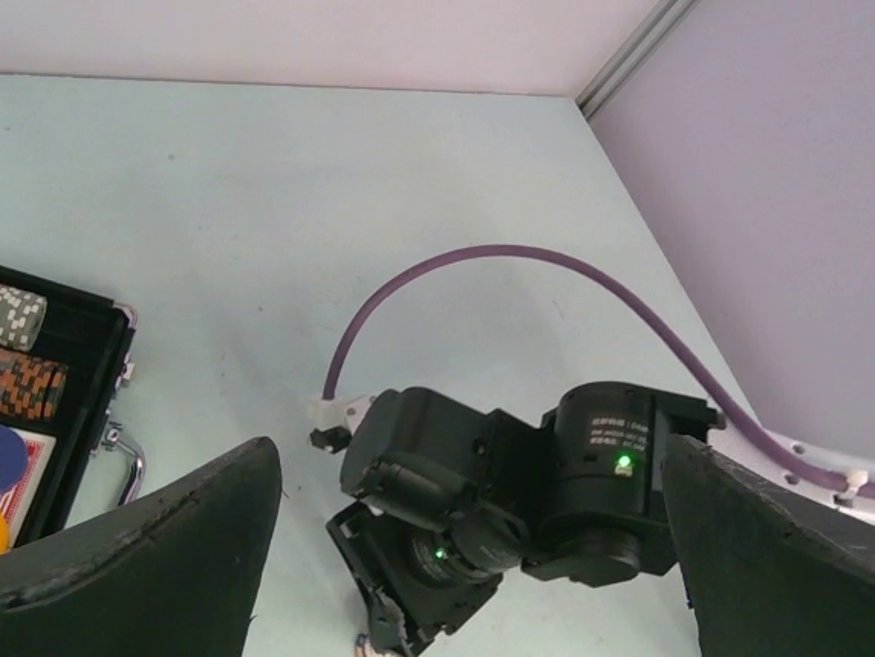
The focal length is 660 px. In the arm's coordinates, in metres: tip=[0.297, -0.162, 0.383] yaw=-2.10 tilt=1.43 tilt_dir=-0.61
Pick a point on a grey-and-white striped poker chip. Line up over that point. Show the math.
Grey-and-white striped poker chip: pixel (16, 317)
Spot straight below the gripper: (195, 647)
Offset right in the picture ≈ -0.153 m
Offset up in the picture ≈ 0.182 m
Picture right, in the arm's axes = (cos(yaw), sin(yaw)) = (cos(-2.10), sin(-2.10)) = (-0.505, -0.863)
Picture up, in the arm's axes = (-sin(yaw), cos(yaw)) = (0.863, -0.505)
Move = offset right × picture right + offset up × picture up = -0.153 × (-0.505, -0.863) + 0.182 × (0.863, -0.505) = (0.234, 0.040) m
New position = tip + move = (0.297, -0.162) + (0.234, 0.040) = (0.531, -0.122) m
Distance to move = √(0.234² + 0.040²) = 0.237 m
Lined up before the move (within 0.02 m)? 0.237 ≥ 0.02, so no
